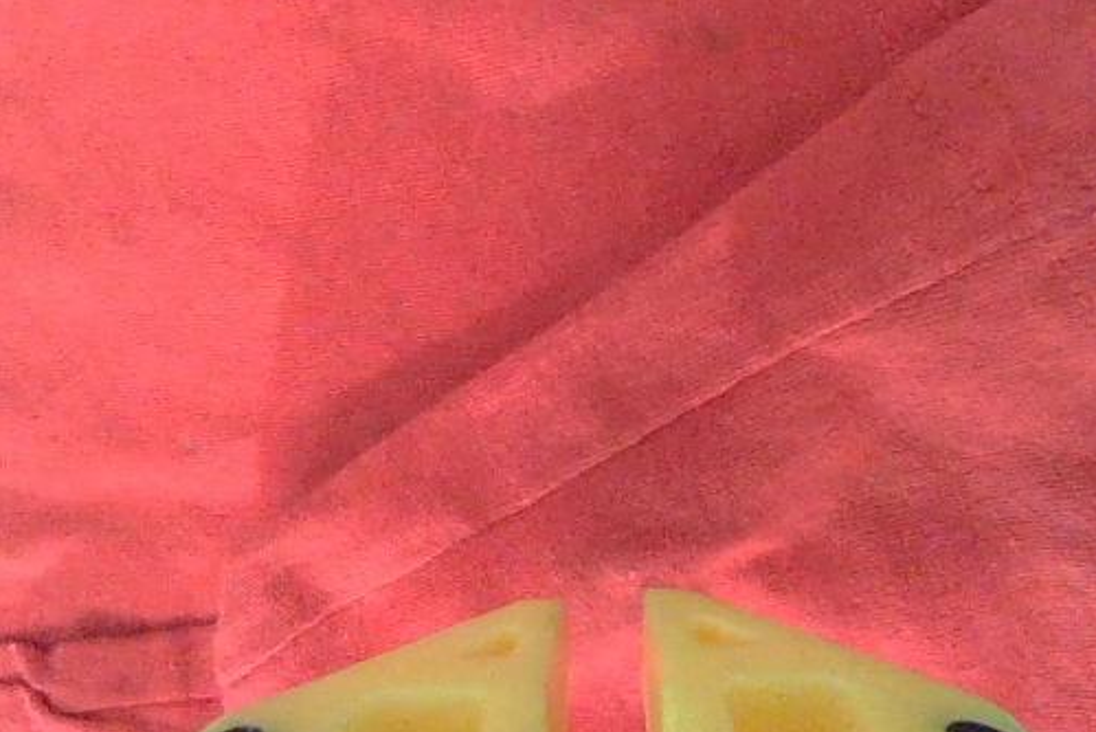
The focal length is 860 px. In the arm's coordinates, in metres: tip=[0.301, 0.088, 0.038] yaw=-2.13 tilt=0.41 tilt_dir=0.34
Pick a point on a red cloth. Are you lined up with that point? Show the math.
Red cloth: pixel (449, 201)
Going straight down, the gripper lands at: (653, 554)
Gap right in the picture ≈ -0.028 m
Gap up in the picture ≈ 0.046 m
Picture right, in the arm's axes = (cos(yaw), sin(yaw)) = (cos(-2.13), sin(-2.13)) = (-0.531, -0.848)
Picture up, in the arm's axes = (-sin(yaw), cos(yaw)) = (0.848, -0.531)
Move = gap right * picture right + gap up * picture up = -0.028 * (-0.531, -0.848) + 0.046 * (0.848, -0.531) = (0.054, -0.001) m
New position = tip + move = (0.301, 0.088) + (0.054, -0.001) = (0.355, 0.087) m
Length of the move = sqrt(0.054^2 + (-0.001)^2) = 0.054 m
Lined up (within 0.02 m)? 0.054 >= 0.02, so no
